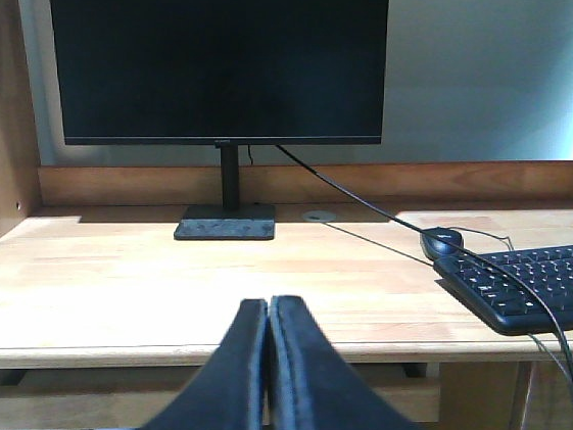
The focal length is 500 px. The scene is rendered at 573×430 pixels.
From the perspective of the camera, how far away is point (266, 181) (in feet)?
3.41

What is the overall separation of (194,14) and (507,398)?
0.72 m

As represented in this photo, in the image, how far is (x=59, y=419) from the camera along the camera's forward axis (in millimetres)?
572

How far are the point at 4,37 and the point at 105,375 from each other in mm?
637

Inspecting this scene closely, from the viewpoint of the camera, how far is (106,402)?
570mm

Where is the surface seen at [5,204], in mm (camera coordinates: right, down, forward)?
(-490, -18, 875)

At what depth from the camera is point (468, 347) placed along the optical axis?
1.877 ft

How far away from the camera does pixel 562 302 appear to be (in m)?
0.60

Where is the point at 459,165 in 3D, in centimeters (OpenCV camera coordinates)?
(35.3, -10.1, 105.0)

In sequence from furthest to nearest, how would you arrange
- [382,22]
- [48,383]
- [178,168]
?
[178,168] > [382,22] > [48,383]

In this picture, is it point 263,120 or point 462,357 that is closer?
point 462,357

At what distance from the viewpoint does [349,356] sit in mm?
563

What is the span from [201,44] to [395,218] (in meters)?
0.46

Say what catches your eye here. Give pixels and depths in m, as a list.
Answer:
- monitor (217,60): 0.832 m

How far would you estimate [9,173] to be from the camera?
0.89m

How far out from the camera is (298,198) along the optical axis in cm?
105.2

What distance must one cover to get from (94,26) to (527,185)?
0.89m

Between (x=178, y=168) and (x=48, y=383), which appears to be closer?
(x=48, y=383)
